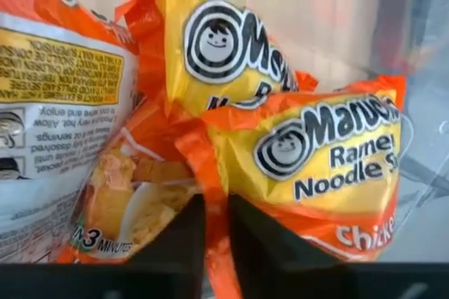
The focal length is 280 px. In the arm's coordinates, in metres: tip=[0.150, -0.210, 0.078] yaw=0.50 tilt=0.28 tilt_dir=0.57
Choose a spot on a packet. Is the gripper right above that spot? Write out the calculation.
Packet: at (300, 154)
Going straight down, the gripper lands at: (219, 203)
Offset right in the image ~ 0.029 m
Offset up in the image ~ 0.020 m
Image right, in the arm's axes = (cos(yaw), sin(yaw)) = (cos(0.50), sin(0.50)) = (0.878, 0.479)
Image up, in the arm's axes = (-sin(yaw), cos(yaw)) = (-0.479, 0.878)
Move = offset right * image right + offset up * image up = 0.029 * (0.878, 0.479) + 0.020 * (-0.479, 0.878) = (0.016, 0.031) m
New position = tip + move = (0.150, -0.210) + (0.016, 0.031) = (0.166, -0.179) m
Distance to move = sqrt(0.016**2 + 0.031**2) = 0.035 m
Lined up (within 0.02 m)? 0.035 >= 0.02, so no
